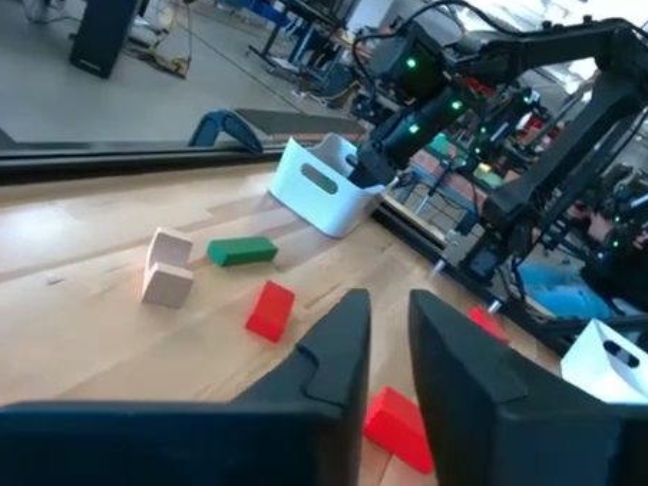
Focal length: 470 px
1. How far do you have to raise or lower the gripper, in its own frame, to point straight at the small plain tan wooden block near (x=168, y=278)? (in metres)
0.094 down
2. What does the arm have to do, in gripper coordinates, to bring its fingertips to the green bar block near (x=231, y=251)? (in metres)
0.128 left / 0.112 down / 0.312 forward
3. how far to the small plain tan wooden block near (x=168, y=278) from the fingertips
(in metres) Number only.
0.276
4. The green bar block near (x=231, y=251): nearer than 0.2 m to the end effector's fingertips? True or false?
False.
